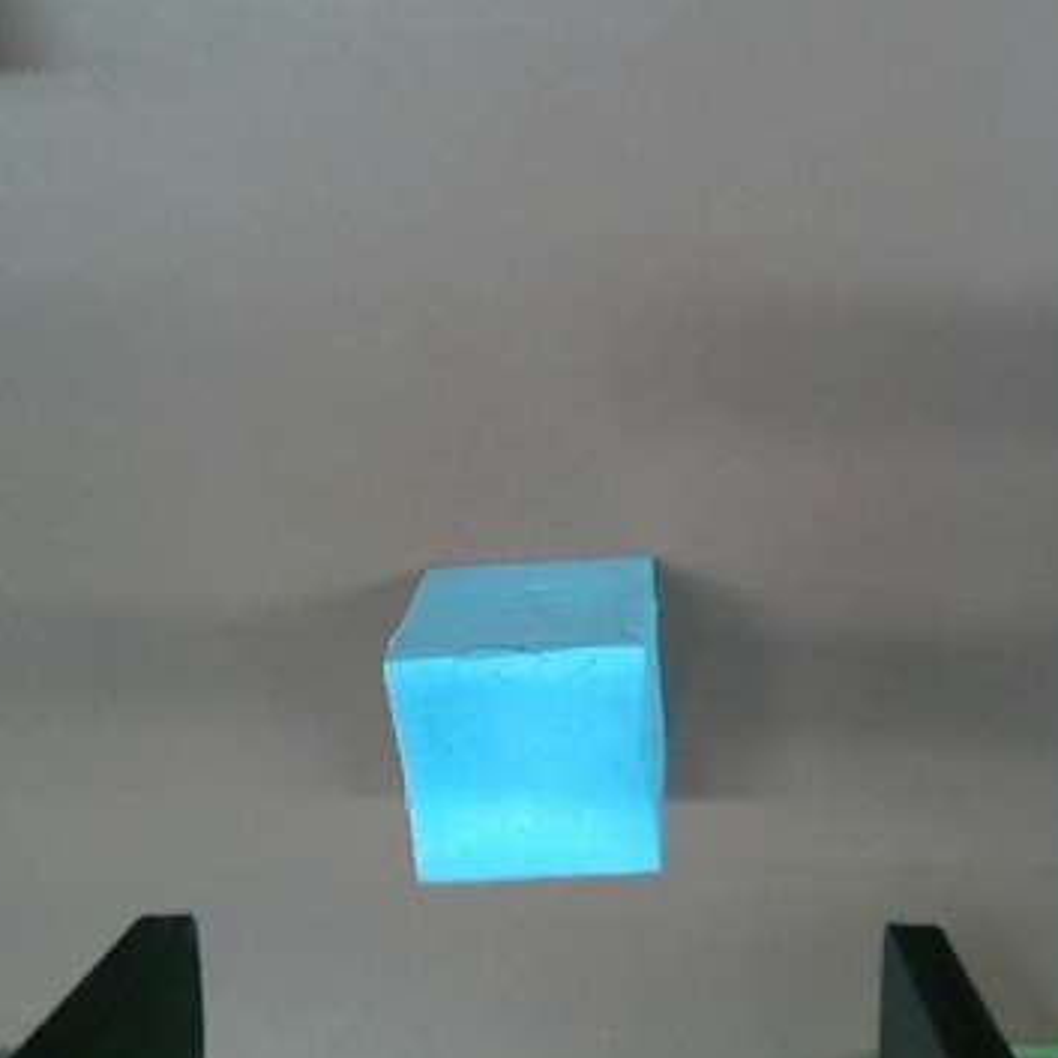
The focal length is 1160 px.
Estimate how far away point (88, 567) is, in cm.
32.3
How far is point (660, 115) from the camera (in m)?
0.278
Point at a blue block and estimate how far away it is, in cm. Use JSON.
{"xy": [523, 669], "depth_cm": 26.4}
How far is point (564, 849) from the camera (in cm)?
27.9
